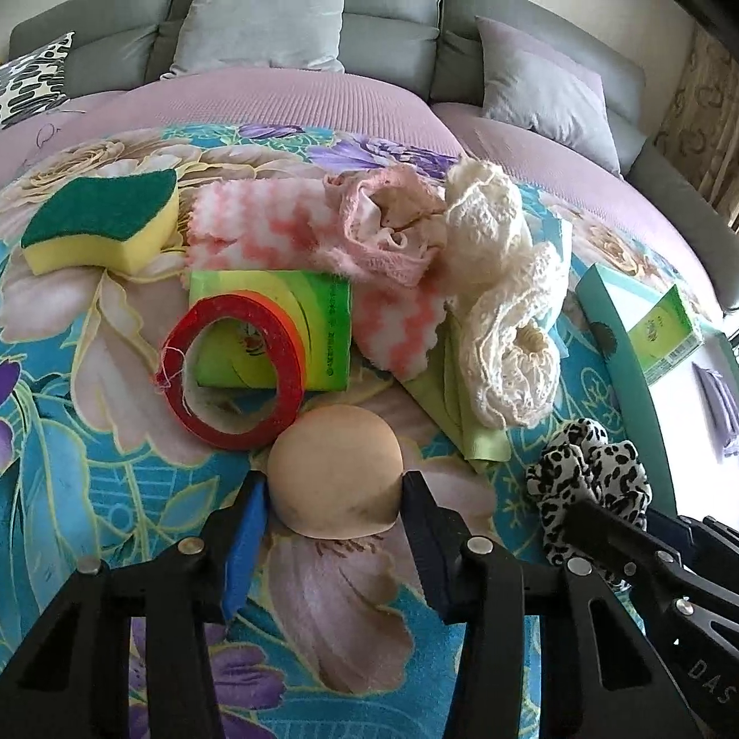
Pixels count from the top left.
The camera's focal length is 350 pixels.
If the photo is cropped starting at the upper edge, would the beige puff be removed before the red tape roll? no
Pulling the red tape roll to centre it in the picture: is the leading edge its left or right side? right
Would a person facing the camera need to reach to their left to get the red tape roll? no
